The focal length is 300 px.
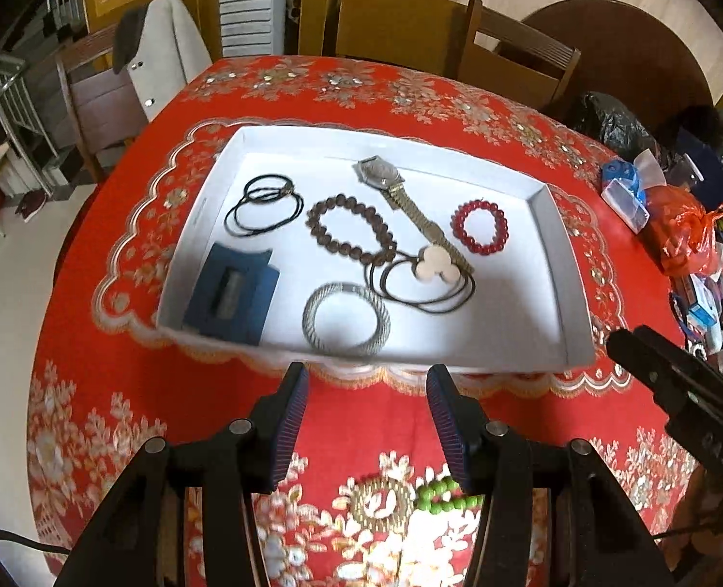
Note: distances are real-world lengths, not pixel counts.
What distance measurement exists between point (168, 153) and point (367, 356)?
31.4 cm

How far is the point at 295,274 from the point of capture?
0.22 m

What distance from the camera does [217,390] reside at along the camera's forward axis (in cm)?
17.9

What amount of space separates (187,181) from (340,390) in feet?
0.81

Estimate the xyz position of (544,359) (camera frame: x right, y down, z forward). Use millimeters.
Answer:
(161, 57, 222)

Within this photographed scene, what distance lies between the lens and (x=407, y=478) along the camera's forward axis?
0.565ft

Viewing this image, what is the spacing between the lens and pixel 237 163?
25.4 centimetres

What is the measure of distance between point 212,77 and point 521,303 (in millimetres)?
548

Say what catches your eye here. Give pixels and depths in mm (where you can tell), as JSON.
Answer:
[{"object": "red tablecloth", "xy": [360, 430], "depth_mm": 183}, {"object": "silver bangle", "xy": [346, 319]}, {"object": "red bead bracelet", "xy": [479, 226]}, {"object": "blue card", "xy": [232, 295], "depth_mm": 185}, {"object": "green bead bracelet", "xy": [445, 498]}, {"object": "wristwatch", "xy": [409, 208], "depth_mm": 260}]

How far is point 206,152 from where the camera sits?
10.63 inches

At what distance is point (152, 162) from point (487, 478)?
391mm

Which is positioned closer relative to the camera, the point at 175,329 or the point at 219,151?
the point at 175,329

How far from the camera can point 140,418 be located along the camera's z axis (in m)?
0.16

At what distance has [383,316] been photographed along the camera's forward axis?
0.21 m

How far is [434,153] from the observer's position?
0.27m

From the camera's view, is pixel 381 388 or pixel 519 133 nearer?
pixel 381 388

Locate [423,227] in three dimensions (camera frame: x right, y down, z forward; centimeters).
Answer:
(5.4, -5.7, 25.3)
